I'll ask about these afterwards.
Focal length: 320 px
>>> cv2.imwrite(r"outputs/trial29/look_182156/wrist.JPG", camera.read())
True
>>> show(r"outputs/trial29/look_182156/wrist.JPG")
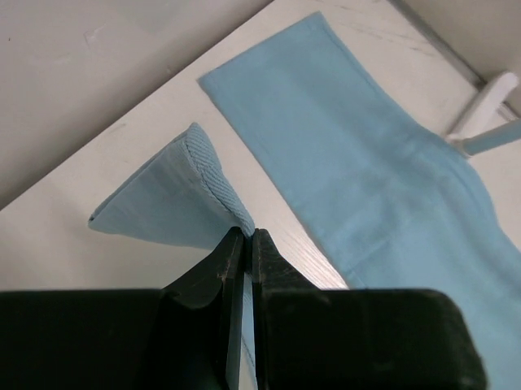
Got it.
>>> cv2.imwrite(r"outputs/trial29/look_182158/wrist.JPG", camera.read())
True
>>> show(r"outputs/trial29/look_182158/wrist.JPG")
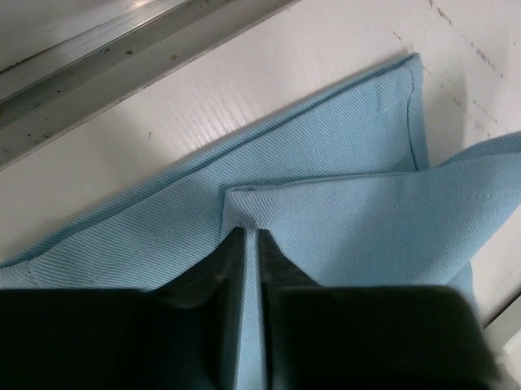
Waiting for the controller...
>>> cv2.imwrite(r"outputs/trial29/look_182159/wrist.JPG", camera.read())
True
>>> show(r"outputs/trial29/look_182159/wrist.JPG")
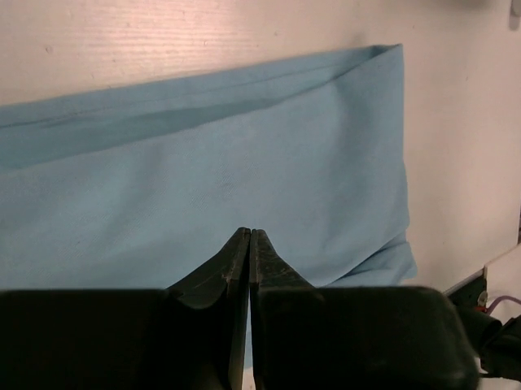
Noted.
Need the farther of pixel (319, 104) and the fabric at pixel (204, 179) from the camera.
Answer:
Pixel (319, 104)
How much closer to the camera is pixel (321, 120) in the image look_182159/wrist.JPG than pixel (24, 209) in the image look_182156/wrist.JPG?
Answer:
5.2 centimeters
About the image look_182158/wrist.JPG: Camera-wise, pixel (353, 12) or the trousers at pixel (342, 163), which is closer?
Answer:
Pixel (353, 12)
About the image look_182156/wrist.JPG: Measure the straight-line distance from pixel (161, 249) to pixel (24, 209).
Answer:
About 15.5 centimeters
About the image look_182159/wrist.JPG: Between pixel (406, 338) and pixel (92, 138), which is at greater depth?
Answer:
Pixel (92, 138)
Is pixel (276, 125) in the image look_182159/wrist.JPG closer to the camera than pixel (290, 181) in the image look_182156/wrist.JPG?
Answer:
Yes
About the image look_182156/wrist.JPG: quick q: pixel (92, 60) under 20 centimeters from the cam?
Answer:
No
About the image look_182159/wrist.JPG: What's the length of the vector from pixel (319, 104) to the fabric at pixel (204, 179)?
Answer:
About 13.0 centimeters
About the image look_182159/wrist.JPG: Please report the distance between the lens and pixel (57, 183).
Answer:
About 19.5 centimeters
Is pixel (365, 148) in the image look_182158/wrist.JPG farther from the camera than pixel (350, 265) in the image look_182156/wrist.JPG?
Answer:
No
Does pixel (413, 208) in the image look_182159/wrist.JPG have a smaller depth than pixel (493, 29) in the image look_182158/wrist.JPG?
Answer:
No
